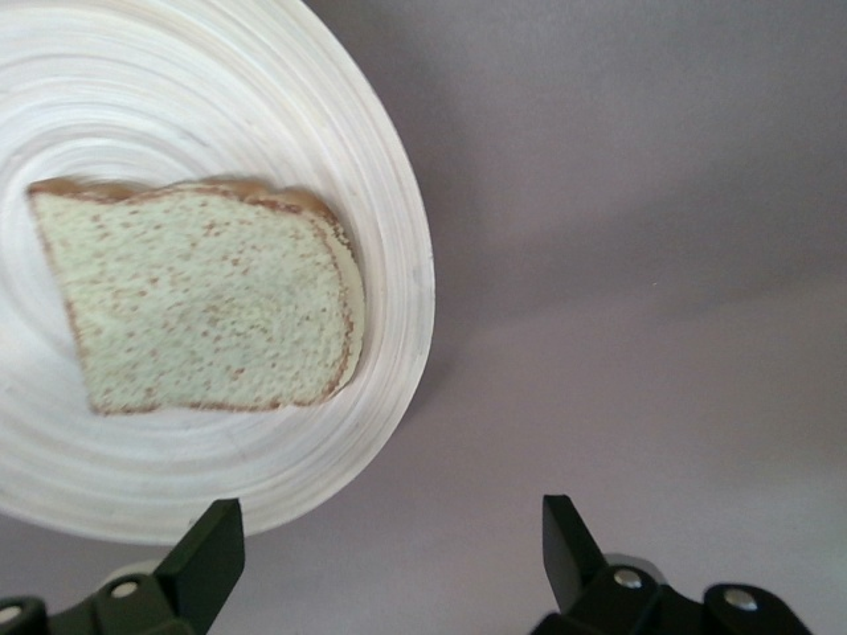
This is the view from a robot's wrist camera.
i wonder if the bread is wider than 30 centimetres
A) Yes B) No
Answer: B
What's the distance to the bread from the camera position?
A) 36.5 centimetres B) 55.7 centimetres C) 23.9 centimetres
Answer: C
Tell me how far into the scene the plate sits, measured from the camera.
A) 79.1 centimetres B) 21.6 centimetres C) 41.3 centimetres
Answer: B
